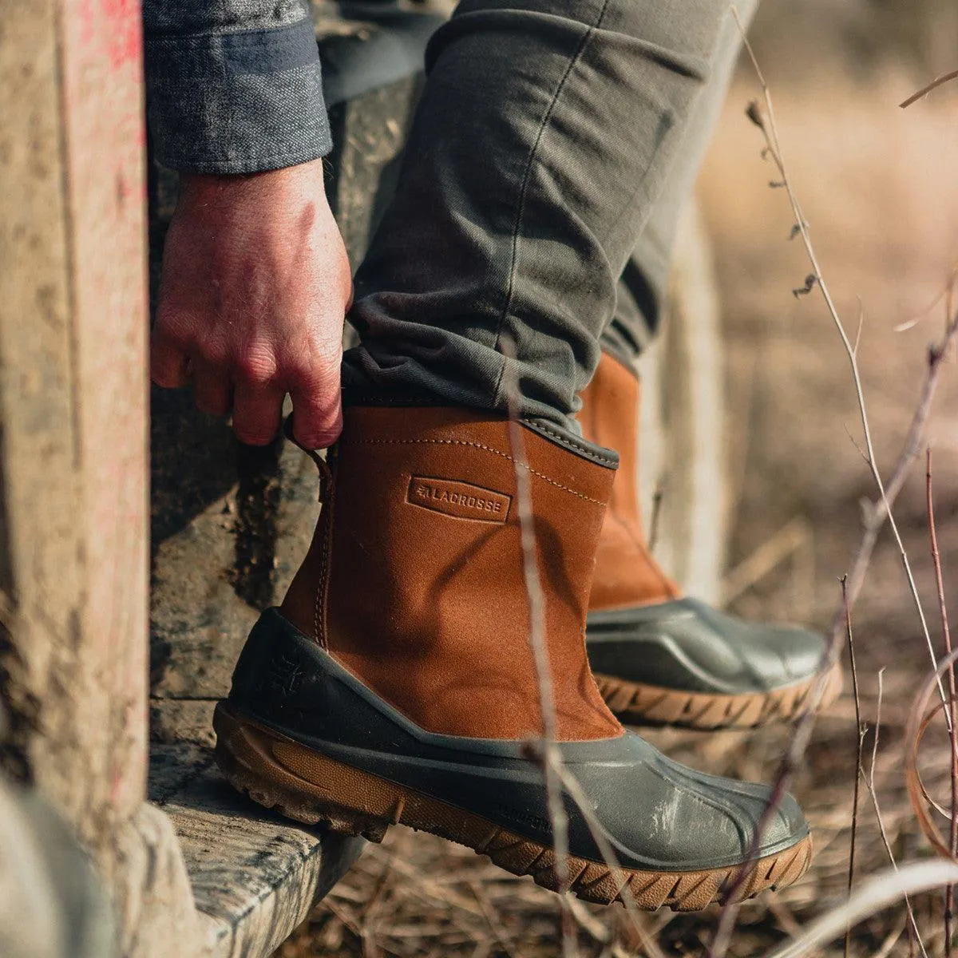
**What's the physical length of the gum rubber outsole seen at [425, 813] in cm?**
30.3

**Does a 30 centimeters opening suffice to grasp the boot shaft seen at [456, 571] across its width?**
yes

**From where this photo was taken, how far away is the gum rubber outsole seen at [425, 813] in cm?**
92.9

